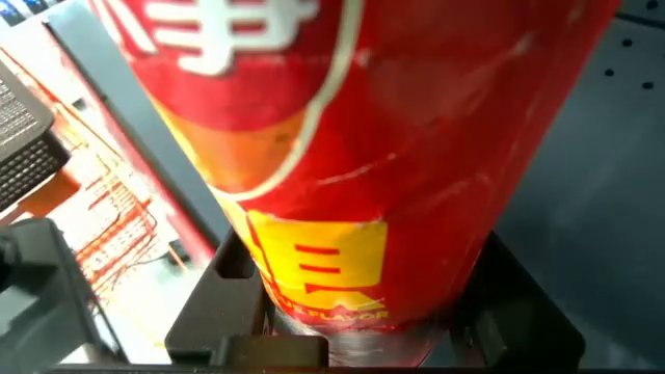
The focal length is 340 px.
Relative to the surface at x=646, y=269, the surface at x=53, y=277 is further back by 175mm.
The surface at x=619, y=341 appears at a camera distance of 187mm.
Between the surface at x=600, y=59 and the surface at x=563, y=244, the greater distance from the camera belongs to the surface at x=600, y=59.
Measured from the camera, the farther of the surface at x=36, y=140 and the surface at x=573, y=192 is the surface at x=36, y=140.
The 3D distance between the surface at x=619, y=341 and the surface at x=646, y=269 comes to 49mm.
